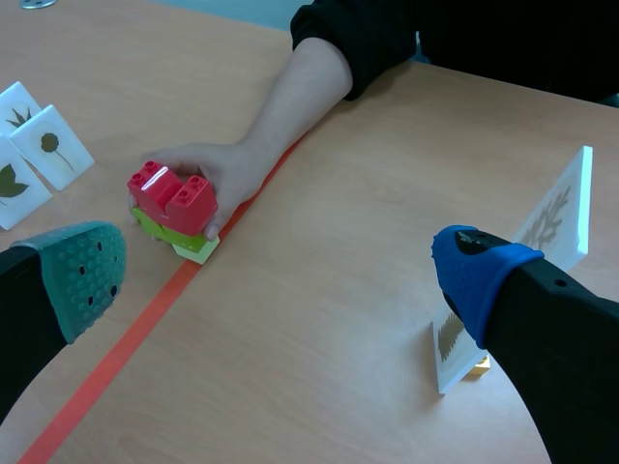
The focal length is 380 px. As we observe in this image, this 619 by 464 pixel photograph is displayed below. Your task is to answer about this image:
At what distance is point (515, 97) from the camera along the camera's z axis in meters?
0.55

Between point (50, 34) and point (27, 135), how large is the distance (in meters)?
0.41

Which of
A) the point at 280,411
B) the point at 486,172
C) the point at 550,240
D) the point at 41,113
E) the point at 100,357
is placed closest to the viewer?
the point at 550,240

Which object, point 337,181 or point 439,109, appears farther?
point 439,109

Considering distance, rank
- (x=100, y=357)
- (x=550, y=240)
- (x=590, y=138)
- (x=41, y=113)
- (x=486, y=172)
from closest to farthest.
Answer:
1. (x=550, y=240)
2. (x=100, y=357)
3. (x=41, y=113)
4. (x=486, y=172)
5. (x=590, y=138)

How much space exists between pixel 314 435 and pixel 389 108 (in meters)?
0.42

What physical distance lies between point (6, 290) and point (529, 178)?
50.3 centimetres

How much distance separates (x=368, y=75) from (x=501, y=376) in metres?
0.38

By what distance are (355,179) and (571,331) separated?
39.6 centimetres

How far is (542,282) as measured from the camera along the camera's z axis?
0.07 metres

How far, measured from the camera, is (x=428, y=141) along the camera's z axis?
1.615 feet

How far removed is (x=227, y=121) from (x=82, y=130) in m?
0.20

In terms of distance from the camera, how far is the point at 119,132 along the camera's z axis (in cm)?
50.6

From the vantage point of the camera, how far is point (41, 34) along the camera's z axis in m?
0.67

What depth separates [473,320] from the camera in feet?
0.31

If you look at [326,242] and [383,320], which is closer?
[383,320]

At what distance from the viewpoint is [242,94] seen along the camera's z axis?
553 millimetres

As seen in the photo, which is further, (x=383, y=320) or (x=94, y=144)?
(x=94, y=144)

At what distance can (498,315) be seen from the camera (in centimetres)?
8.7

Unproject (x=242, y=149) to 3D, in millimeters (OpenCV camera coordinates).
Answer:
(-76, -84, 395)

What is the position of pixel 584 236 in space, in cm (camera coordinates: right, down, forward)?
(15.6, 0.4, 21.6)

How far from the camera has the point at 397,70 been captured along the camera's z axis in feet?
1.93

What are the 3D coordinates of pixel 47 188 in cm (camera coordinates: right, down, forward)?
(-32.2, -5.1, 45.0)
